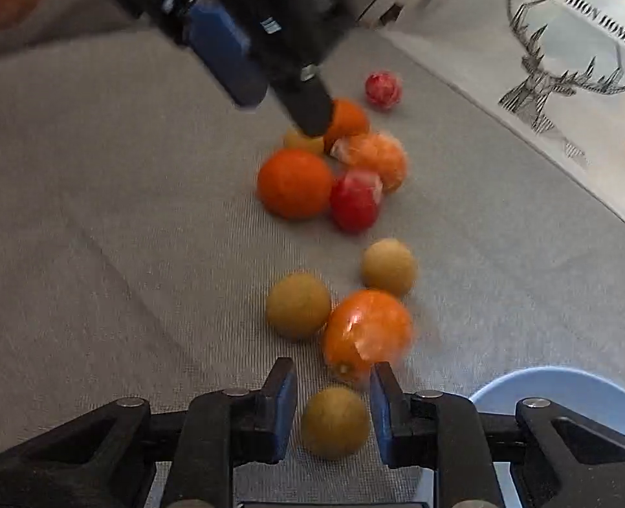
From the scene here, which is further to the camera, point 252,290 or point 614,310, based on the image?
point 614,310

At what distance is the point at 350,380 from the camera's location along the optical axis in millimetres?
190

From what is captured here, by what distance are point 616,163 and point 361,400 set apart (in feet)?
1.523

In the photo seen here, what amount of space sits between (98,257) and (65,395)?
6.8cm

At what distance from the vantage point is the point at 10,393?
0.482 feet

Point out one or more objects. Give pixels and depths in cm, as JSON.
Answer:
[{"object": "light blue bowl", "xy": [598, 400], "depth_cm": 20.5}, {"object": "tan fruit", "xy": [336, 421], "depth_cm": 16.5}, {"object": "plastic-wrapped orange", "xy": [368, 329], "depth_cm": 18.9}]

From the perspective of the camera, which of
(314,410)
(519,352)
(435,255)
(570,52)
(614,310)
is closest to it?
(314,410)

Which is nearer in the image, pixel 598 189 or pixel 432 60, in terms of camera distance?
pixel 598 189

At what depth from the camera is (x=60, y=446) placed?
72mm

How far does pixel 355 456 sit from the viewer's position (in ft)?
0.580

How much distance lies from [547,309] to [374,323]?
0.152 metres

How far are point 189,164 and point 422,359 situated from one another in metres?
0.160

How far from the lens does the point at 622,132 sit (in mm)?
466

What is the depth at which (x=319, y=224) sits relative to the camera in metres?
0.262

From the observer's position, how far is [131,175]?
0.239 meters

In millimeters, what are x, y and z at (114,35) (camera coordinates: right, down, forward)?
(-133, -144, 280)

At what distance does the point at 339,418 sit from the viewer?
0.165 m

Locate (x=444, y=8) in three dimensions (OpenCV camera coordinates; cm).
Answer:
(16.2, -30.8, 53.5)
